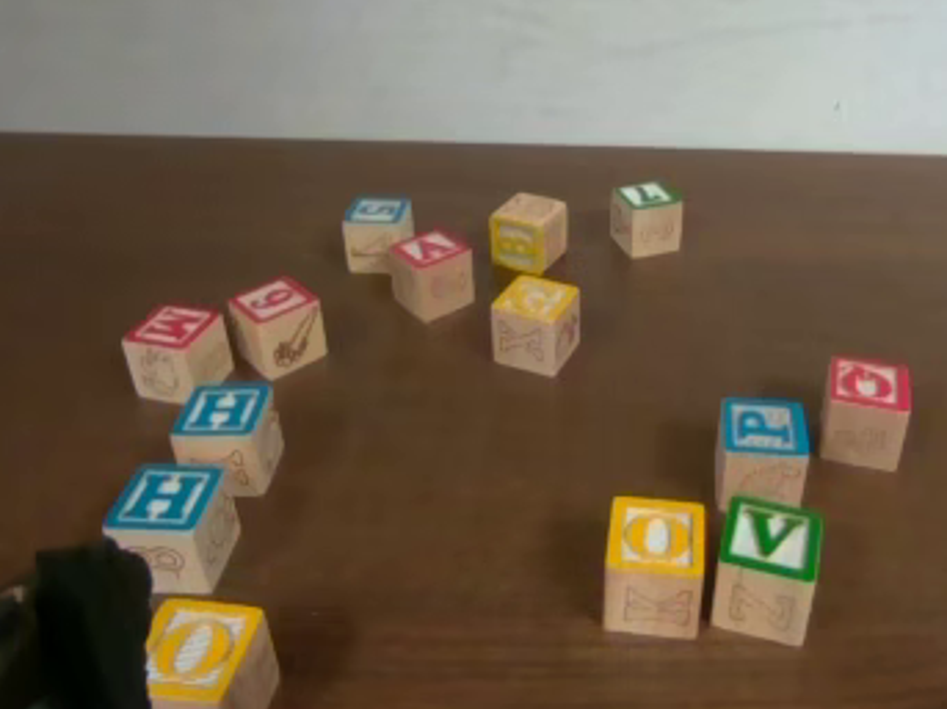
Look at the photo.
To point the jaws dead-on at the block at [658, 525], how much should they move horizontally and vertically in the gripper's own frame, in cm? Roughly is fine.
2cm right and 13cm down
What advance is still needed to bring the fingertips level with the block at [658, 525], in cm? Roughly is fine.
roughly 15cm
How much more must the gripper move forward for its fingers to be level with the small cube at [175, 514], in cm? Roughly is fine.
roughly 15cm
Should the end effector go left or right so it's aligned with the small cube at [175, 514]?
left
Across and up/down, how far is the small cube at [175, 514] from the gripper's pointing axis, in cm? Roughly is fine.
13cm left and 12cm down
